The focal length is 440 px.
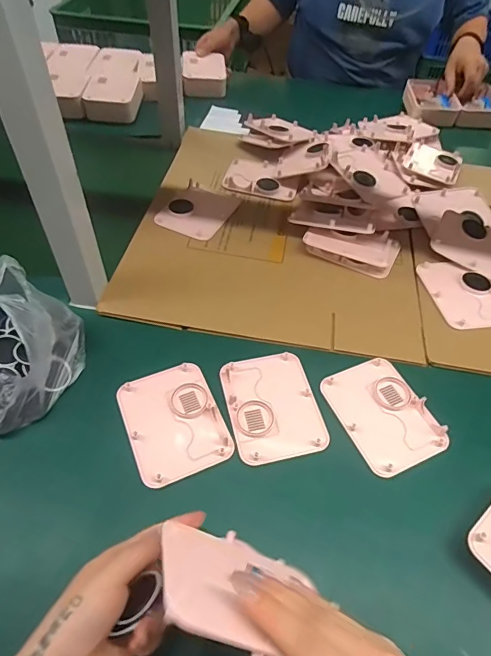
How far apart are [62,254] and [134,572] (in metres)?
0.349

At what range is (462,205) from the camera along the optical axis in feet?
2.333

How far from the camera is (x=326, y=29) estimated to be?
110.3 centimetres

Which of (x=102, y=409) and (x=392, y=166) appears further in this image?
(x=392, y=166)

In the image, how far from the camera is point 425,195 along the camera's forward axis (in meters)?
0.719

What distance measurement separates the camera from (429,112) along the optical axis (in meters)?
0.955

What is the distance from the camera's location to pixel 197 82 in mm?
996

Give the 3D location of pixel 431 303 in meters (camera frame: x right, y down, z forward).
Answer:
(0.251, -0.033, 0.587)

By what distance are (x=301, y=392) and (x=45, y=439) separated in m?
0.278

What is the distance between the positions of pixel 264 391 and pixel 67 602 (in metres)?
0.274

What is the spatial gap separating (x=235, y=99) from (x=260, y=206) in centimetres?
45.0

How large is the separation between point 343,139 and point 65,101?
531 millimetres

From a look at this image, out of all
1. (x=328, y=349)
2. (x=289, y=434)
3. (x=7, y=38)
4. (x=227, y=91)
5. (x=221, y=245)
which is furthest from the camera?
(x=227, y=91)

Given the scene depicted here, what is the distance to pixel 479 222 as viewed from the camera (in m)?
0.681

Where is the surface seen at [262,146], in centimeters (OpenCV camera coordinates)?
(3.2, -33.5, 80.6)

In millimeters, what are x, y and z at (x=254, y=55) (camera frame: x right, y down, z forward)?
(36, -1099, 1755)

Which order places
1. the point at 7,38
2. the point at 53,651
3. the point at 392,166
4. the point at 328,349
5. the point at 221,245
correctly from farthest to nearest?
the point at 392,166
the point at 221,245
the point at 328,349
the point at 7,38
the point at 53,651

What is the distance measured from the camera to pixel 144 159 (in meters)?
0.848

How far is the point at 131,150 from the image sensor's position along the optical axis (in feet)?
2.744

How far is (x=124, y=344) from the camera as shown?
52.9cm

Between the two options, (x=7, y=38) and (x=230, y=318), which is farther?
(x=230, y=318)

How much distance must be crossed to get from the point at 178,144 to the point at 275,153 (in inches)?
7.67

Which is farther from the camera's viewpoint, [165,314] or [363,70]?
[363,70]
